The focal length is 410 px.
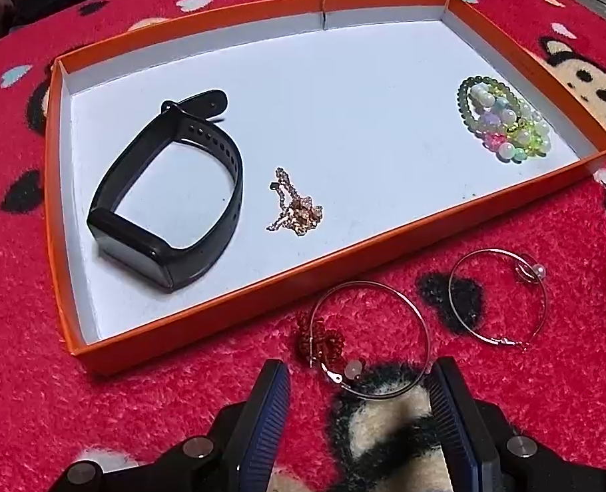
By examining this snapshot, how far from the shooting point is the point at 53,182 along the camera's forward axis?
0.158 meters

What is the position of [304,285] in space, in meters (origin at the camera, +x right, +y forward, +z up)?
(0.001, 0.151, -0.015)

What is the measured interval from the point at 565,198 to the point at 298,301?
6.69 inches

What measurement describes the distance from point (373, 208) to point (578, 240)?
119 mm

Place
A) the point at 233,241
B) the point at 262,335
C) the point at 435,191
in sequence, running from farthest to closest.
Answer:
the point at 435,191
the point at 233,241
the point at 262,335

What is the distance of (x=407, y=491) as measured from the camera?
4.89 inches

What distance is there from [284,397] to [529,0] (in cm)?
49.2

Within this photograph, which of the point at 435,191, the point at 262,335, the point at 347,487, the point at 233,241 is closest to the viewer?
the point at 347,487

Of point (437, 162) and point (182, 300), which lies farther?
point (437, 162)

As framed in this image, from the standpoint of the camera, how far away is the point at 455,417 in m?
0.084

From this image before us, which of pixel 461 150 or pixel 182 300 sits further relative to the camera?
pixel 461 150

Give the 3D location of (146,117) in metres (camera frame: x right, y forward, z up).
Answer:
(-0.091, 0.216, 0.073)

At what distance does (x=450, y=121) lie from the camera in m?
0.227

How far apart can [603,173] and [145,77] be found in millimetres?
310

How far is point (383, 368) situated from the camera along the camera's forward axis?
0.492 ft

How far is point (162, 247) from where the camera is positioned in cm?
14.6

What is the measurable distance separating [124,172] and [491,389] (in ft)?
0.610

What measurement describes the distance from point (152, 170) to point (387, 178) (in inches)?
4.63

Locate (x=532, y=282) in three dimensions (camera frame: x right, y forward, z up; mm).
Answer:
(110, 174, -17)

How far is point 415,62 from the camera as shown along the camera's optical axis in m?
0.259

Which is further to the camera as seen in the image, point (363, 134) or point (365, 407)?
point (363, 134)

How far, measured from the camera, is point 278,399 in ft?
0.359

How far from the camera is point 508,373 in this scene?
0.485 ft
